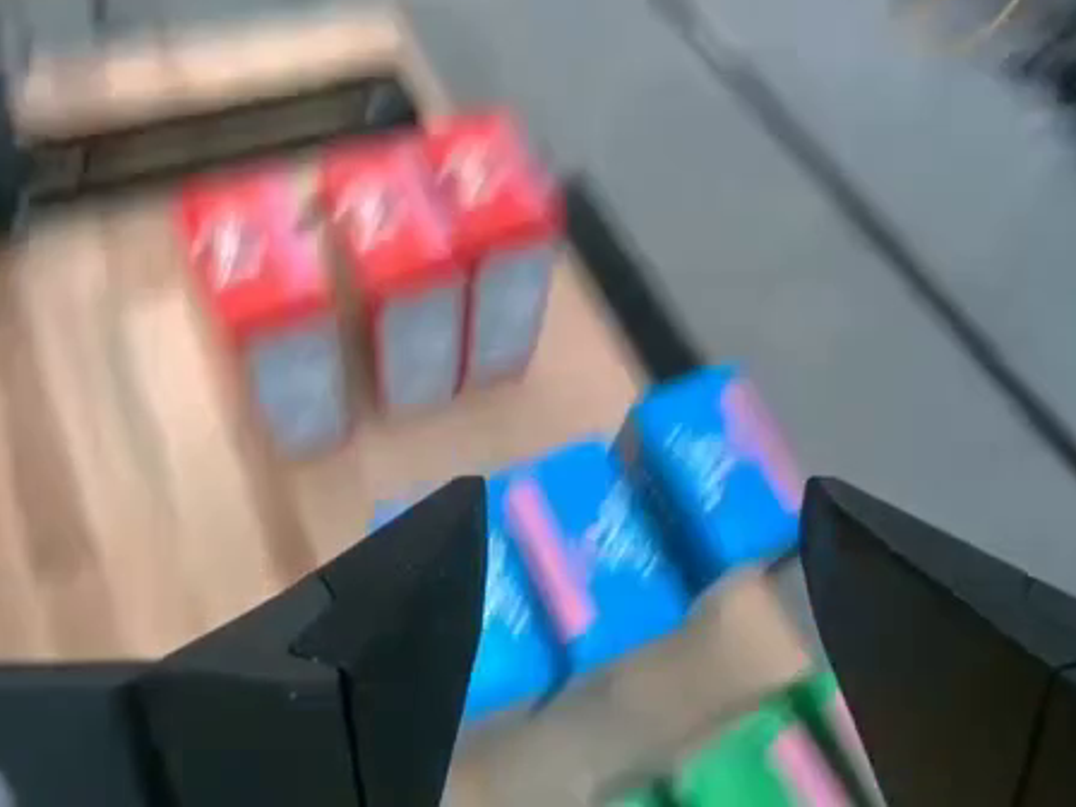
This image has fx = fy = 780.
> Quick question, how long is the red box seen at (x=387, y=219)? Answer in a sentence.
I'd guess 13.1 cm.
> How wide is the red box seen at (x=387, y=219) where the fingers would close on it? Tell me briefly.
Best guess: 4.0 cm.
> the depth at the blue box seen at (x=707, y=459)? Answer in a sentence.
It's roughly 29.0 cm from the lens.
